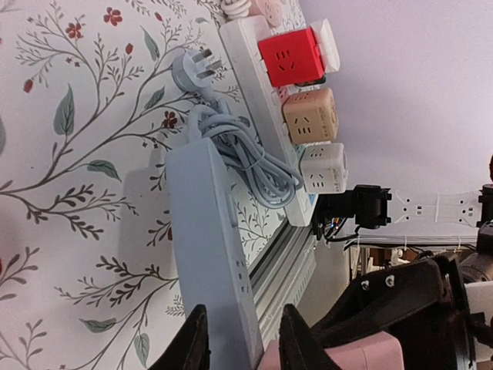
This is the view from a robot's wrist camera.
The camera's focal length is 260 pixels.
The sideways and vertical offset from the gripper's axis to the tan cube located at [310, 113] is 8 centimetres right and 3 centimetres up.
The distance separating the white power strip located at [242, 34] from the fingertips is 26 centimetres.
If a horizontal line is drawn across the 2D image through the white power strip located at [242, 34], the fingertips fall below it.
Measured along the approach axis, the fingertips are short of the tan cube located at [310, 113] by 24 centimetres.
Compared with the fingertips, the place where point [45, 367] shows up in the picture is lower.
